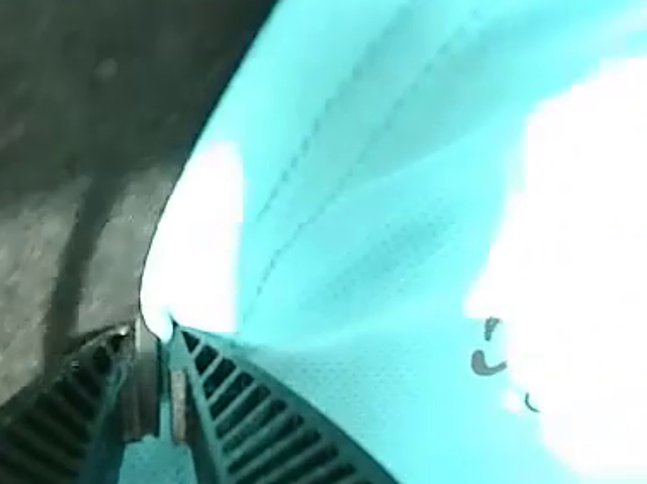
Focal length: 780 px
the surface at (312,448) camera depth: 4 inches
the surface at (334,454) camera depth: 4 inches
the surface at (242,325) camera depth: 5 inches
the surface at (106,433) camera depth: 4 inches
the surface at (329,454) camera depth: 4 inches
